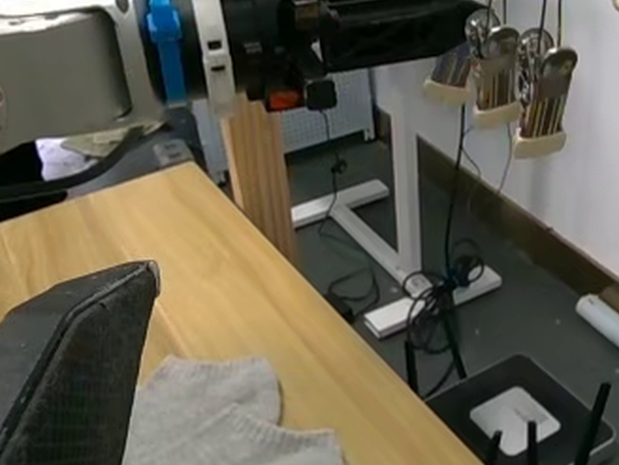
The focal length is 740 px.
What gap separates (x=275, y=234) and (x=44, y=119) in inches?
14.52

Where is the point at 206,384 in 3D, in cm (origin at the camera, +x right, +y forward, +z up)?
(-6.1, 44.8, -9.0)

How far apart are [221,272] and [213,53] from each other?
286 millimetres

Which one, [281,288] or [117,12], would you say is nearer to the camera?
[117,12]

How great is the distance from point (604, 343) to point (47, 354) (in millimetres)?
1352

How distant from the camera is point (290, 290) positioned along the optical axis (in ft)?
1.73

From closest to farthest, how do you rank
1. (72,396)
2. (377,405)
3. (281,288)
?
(72,396) < (377,405) < (281,288)

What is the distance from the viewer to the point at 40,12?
0.914ft

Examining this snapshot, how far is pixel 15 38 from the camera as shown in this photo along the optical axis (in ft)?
0.88

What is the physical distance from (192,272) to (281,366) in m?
0.13

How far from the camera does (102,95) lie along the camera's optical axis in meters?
0.29

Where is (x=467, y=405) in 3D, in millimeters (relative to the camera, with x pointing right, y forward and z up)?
(237, 1108, -259)

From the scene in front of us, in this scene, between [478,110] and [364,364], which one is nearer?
[478,110]

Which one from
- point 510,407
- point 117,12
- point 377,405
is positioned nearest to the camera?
point 117,12

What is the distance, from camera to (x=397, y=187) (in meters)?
1.32

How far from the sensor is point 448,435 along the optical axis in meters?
0.41

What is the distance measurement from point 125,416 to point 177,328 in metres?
0.42

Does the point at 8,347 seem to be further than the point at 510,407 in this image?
No

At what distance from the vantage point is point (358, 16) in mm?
301

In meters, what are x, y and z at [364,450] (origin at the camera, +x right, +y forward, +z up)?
(0.030, 0.402, -0.117)

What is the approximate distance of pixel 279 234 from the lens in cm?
64.9

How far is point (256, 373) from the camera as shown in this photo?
0.45 meters

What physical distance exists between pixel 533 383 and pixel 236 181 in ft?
2.32
